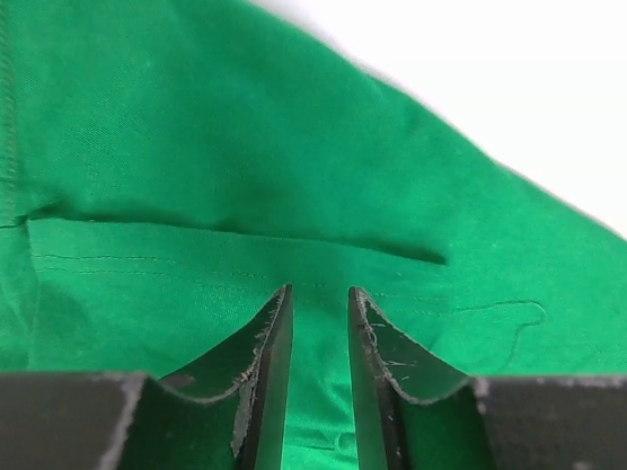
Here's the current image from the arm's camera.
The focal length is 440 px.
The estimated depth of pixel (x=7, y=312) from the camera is 7 inches.
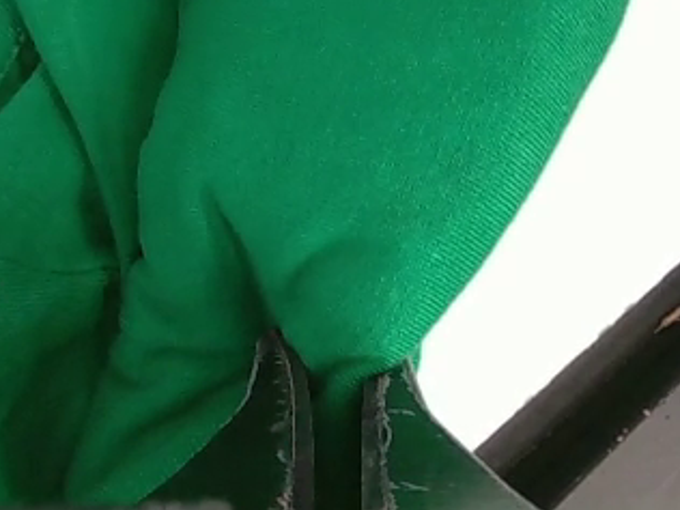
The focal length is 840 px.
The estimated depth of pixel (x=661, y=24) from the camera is 9 inches.
